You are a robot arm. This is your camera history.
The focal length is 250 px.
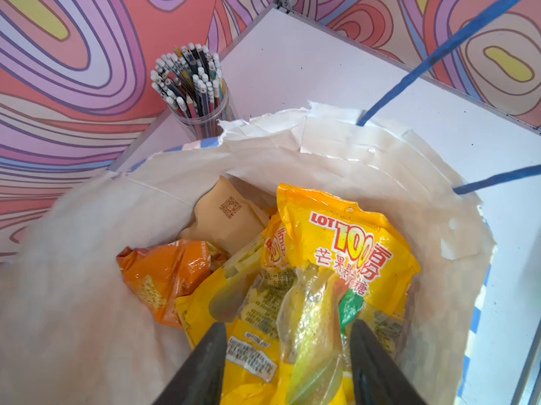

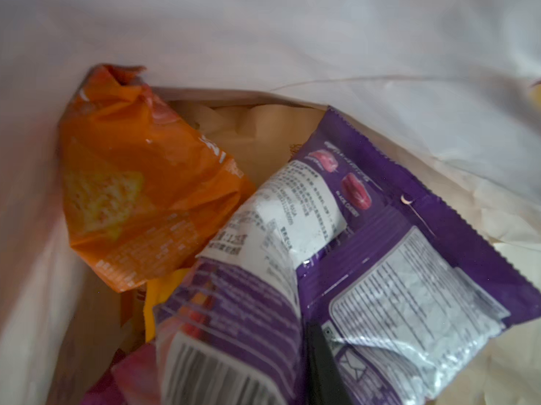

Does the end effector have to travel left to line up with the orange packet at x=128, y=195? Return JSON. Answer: {"result": true}
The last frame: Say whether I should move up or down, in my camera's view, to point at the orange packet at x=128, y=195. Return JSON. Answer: {"result": "up"}
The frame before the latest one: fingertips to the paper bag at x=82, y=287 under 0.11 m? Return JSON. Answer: {"result": false}
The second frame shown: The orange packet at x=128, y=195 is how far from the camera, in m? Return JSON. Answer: {"result_m": 0.101}
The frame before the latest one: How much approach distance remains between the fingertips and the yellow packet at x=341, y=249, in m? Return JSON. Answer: {"result_m": 0.072}
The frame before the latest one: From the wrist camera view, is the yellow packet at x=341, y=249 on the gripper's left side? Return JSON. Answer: {"result": false}
